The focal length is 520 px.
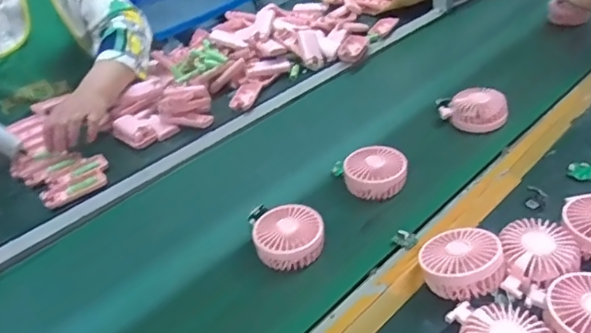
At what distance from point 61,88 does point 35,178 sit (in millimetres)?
345

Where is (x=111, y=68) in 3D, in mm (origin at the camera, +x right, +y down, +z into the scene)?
(-356, -189, 997)

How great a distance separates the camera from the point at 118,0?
1.098 metres

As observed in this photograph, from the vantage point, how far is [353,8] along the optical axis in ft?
4.556

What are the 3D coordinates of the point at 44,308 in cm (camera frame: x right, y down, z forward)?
(-38.3, 21.8, 78.9)

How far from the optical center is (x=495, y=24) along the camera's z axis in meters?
1.583

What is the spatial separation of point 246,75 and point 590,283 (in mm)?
760

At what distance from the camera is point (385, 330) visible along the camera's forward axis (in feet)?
1.827

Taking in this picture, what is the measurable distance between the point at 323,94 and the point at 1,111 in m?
0.892

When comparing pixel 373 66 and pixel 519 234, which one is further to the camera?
pixel 373 66

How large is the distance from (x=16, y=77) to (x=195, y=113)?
0.421 meters

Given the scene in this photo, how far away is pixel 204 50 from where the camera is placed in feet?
3.590

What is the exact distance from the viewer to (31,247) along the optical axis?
0.765 meters

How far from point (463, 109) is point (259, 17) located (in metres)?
0.553

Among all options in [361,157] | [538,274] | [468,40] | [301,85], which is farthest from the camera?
[468,40]

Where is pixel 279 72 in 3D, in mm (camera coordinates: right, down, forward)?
(-35, -200, 1096)

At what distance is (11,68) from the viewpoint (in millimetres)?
1076

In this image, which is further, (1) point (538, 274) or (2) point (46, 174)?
(2) point (46, 174)

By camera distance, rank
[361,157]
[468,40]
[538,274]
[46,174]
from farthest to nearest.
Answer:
[468,40] > [46,174] > [361,157] > [538,274]

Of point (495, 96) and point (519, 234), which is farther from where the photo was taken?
point (495, 96)

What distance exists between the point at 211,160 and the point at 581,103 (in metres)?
0.713

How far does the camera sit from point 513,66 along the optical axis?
1.324 m

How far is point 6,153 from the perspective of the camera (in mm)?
903
